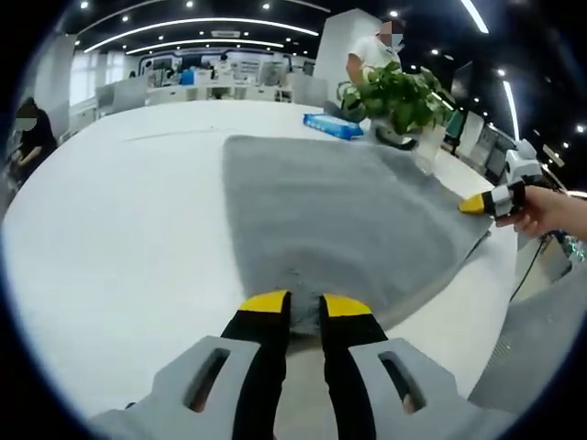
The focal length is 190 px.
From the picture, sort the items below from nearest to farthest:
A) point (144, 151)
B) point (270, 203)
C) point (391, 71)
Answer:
point (270, 203) → point (144, 151) → point (391, 71)

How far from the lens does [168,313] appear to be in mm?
90

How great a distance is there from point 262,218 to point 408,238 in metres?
0.145

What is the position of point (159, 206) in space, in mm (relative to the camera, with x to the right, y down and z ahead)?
(-148, -6, 163)

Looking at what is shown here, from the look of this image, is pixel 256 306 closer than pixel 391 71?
Yes

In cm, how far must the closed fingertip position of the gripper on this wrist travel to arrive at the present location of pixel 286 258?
2.3

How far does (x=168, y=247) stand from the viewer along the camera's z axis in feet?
0.428

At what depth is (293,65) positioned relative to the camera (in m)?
4.255

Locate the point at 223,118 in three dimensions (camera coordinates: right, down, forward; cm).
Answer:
(-22.5, -27.0, 48.3)

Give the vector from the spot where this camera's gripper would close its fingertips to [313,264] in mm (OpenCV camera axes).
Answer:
(11, -13, 12)

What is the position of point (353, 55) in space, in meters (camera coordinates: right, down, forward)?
(0.417, -1.254, 1.141)

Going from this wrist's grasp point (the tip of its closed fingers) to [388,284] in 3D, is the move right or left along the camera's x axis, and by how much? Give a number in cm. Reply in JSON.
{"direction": "right", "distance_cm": 6.9}

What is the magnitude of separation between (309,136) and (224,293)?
1.382ft

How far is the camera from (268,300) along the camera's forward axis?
97mm

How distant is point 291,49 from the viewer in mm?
4009

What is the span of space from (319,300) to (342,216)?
3.78 inches

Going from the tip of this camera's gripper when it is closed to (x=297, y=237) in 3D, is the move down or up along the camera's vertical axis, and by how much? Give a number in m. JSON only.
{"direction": "up", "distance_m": 0.030}

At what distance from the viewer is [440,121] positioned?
0.449 m

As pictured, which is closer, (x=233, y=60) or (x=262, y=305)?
(x=262, y=305)

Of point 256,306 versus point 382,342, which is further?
point 256,306

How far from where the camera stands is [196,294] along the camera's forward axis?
108 millimetres

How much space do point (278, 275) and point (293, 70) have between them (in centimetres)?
574.1

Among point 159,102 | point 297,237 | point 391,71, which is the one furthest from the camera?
point 159,102

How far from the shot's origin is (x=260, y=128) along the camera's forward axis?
0.438m

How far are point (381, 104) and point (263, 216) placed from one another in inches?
20.44

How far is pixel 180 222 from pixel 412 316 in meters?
0.215

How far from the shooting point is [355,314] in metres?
0.085
